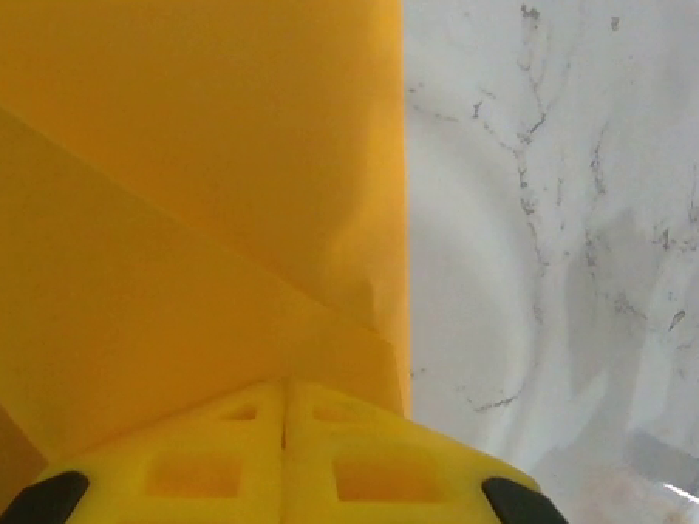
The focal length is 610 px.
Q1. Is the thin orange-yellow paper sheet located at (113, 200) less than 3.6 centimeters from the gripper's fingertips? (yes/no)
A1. No.

